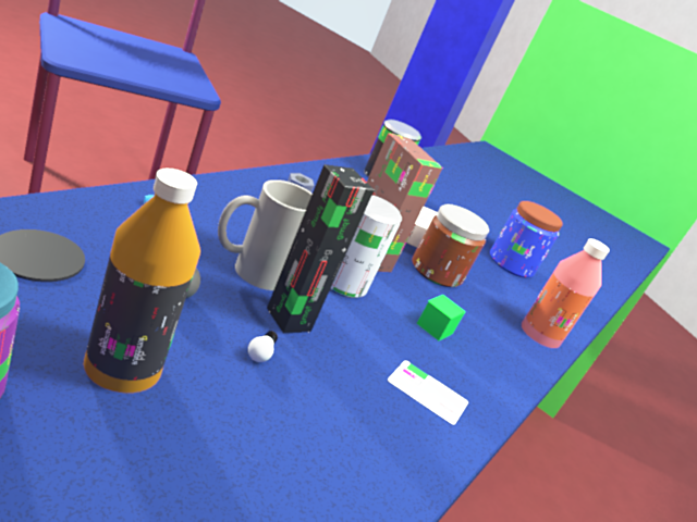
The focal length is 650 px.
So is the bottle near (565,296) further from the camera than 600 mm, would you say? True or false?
True
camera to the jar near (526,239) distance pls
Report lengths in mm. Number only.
1074
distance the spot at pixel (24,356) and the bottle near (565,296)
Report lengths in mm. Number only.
670
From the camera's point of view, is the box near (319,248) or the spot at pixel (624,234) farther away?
spot at pixel (624,234)
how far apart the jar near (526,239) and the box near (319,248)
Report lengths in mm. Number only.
522
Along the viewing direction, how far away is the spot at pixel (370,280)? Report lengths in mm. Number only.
835
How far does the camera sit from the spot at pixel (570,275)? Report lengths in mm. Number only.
887
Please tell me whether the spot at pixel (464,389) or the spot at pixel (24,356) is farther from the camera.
spot at pixel (464,389)
